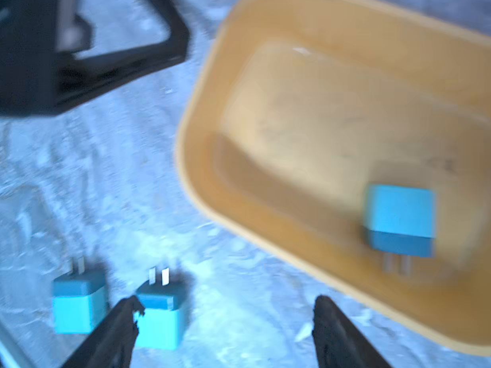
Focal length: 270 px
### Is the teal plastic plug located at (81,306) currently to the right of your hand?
no

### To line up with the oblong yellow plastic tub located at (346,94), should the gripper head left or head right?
right

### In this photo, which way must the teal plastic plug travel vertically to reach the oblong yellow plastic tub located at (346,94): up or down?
up

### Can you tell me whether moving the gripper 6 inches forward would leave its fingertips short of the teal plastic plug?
no

